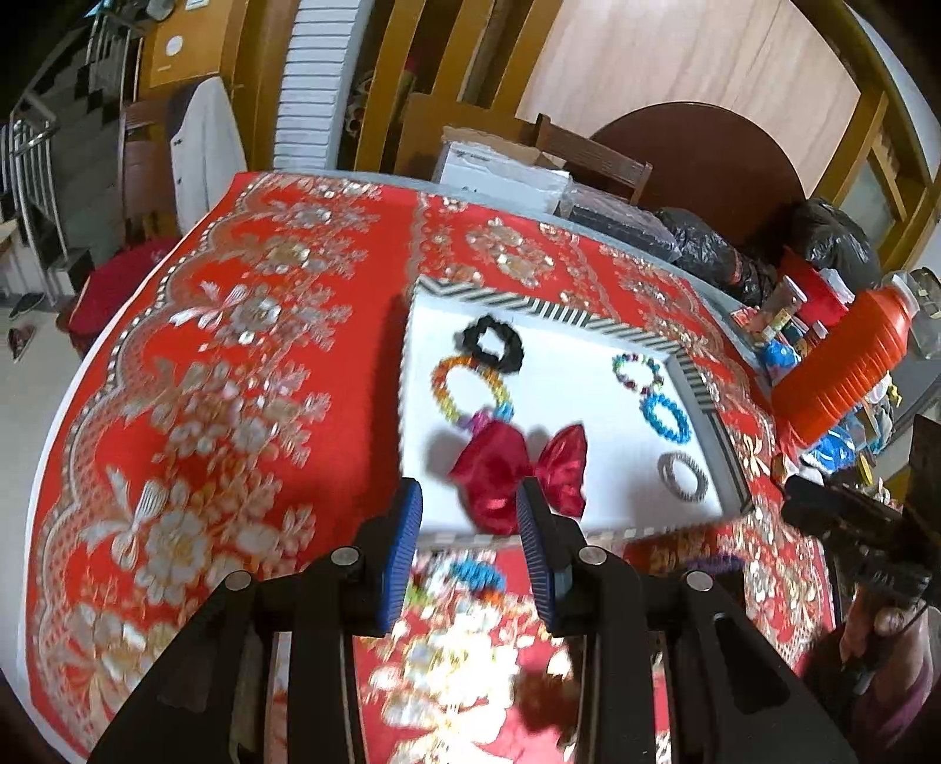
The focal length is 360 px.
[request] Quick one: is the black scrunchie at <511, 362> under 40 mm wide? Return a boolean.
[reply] false
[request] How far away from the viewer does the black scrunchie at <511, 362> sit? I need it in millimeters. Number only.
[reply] 317
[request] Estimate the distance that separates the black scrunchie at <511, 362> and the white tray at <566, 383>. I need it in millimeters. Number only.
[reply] 58
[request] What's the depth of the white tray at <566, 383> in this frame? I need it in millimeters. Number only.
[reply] 330
